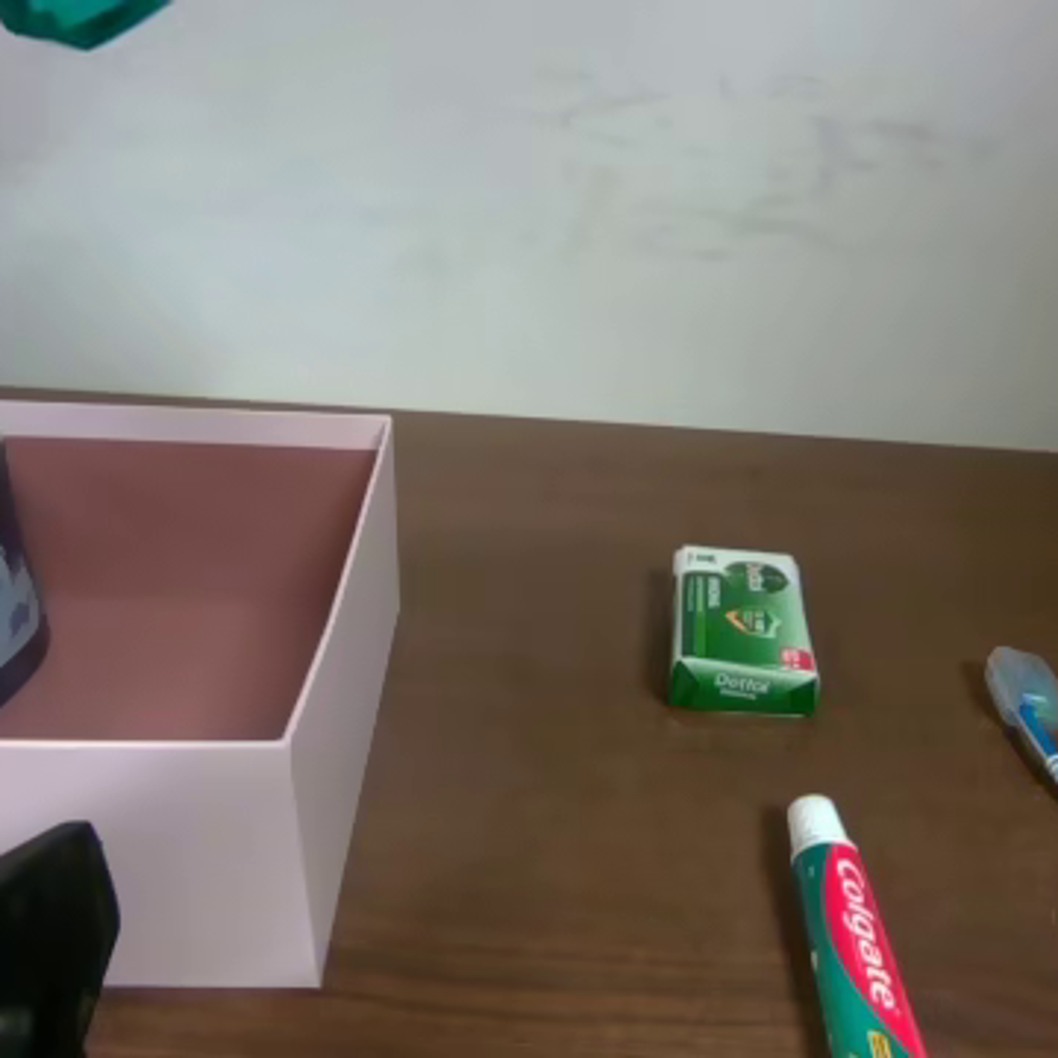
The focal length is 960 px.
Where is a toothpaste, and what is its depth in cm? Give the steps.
Location: (850, 941)
Opposite edges: (807, 945), (883, 920)
Size in pixels = sqrt((883 - 807)^2 + (945 - 920)^2) = 80 px
Actual size ≈ 2.3 cm
Distance = focal length * actual size / size in pixels = 960 * 2.3 / 80 = 27.6 cm
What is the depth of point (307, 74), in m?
0.533
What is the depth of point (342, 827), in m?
0.293
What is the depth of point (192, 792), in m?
0.217
